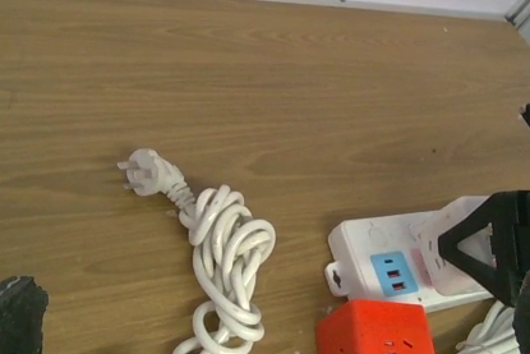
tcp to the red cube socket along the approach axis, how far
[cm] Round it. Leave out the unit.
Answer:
15
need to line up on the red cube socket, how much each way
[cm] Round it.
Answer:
6 right; 19 down
